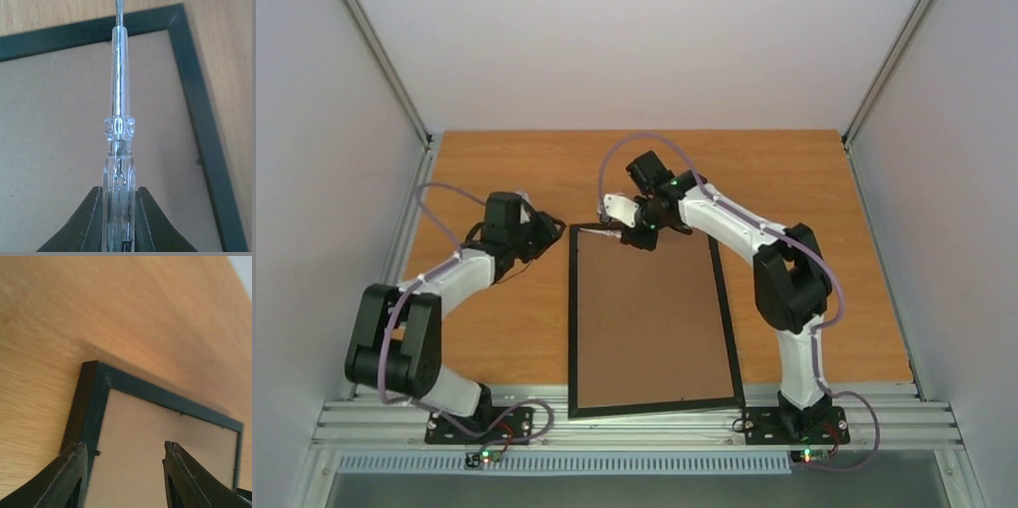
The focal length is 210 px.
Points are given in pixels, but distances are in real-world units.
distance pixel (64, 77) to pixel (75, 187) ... 9 centimetres
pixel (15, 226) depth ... 16 centimetres
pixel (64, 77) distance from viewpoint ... 17 centimetres
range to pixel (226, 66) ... 20 centimetres
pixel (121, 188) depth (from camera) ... 9 centimetres
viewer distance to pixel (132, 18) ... 17 centimetres
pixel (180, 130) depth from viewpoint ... 17 centimetres
